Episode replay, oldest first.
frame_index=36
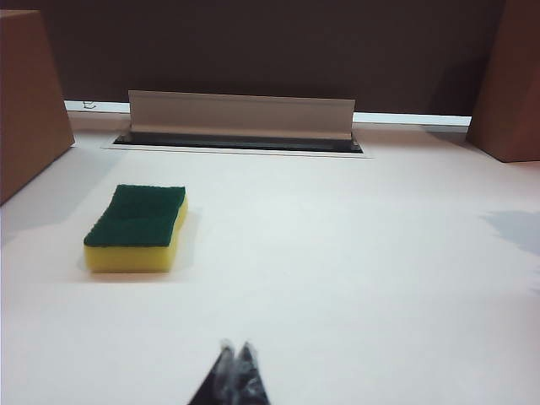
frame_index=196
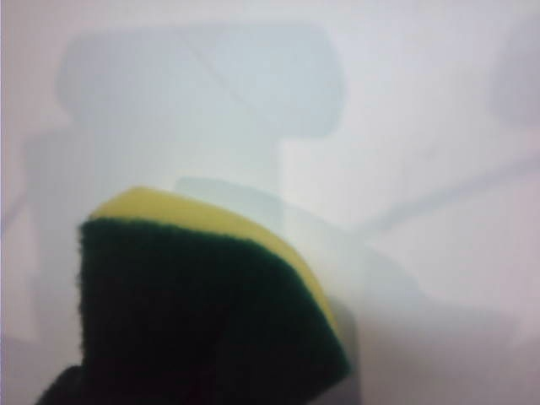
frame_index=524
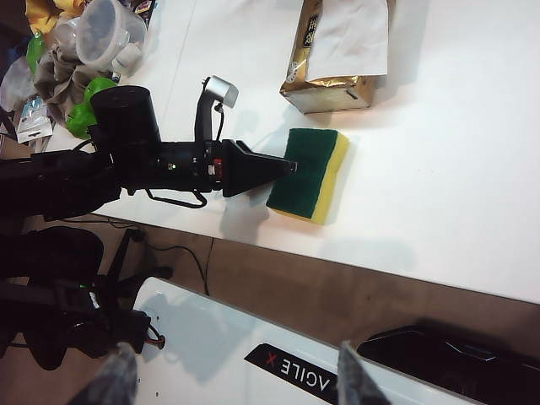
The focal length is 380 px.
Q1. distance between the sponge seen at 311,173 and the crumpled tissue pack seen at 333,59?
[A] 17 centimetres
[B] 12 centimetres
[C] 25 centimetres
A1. [B] 12 centimetres

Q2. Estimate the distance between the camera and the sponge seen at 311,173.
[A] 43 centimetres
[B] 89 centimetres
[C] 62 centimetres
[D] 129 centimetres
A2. [A] 43 centimetres

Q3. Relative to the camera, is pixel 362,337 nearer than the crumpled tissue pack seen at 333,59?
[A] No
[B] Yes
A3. [A] No

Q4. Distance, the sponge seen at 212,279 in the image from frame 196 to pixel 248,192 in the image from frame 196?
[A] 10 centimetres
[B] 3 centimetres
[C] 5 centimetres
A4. [B] 3 centimetres

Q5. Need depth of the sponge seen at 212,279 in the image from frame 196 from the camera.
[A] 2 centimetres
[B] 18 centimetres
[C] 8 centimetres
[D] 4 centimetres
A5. [C] 8 centimetres

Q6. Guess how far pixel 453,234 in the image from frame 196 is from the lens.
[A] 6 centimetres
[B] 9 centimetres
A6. [B] 9 centimetres

